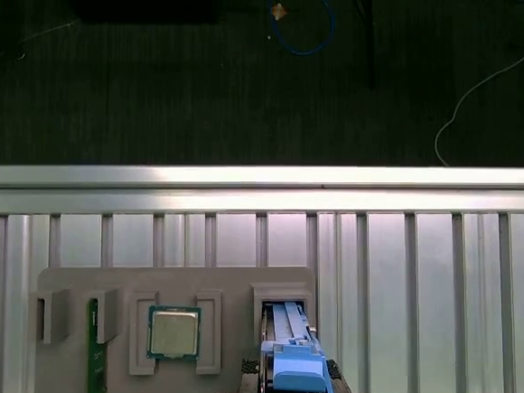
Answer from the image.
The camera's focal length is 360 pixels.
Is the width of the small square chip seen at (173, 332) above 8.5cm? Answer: No
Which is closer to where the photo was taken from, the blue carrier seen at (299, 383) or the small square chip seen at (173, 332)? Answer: The blue carrier
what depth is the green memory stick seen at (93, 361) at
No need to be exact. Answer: Approximately 24cm
